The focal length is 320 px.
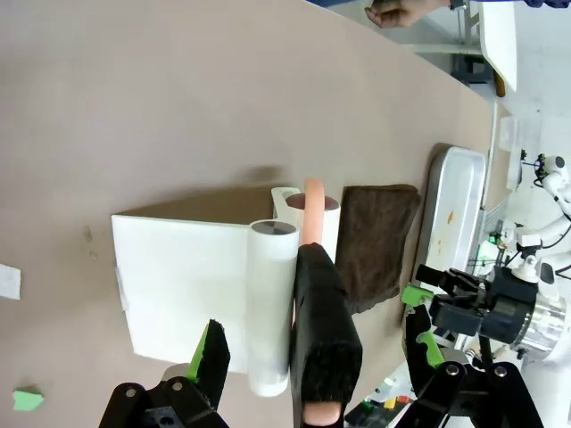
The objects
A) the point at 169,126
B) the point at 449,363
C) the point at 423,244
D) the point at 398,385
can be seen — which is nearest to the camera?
the point at 449,363

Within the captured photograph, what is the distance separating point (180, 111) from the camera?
18.9 centimetres

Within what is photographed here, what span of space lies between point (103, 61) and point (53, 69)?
0.099 ft

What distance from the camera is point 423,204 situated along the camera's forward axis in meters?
0.486

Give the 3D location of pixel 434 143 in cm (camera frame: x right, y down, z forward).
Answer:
(23.5, -12.0, 46.7)

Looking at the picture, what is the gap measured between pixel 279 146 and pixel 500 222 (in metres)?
2.620

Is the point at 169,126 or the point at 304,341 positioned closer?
the point at 304,341

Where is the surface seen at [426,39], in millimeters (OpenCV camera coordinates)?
(1155, -1468, 2198)

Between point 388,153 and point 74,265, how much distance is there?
13.57 inches

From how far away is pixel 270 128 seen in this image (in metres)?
0.242

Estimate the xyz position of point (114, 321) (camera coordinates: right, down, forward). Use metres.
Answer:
(-0.115, 0.069, 0.189)

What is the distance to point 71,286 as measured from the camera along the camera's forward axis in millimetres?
164

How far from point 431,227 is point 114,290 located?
0.446m

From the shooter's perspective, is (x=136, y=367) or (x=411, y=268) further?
(x=411, y=268)

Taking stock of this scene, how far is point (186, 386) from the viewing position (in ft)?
0.297

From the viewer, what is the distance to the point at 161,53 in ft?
0.551

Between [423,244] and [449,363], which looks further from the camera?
[423,244]

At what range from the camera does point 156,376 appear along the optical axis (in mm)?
222

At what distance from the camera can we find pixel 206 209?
221 mm

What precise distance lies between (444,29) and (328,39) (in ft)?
9.619

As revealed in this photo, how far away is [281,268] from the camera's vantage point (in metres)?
0.157

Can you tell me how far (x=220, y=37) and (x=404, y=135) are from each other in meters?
0.284

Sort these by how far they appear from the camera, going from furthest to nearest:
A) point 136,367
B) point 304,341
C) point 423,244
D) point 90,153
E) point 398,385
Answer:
point 398,385
point 423,244
point 136,367
point 90,153
point 304,341
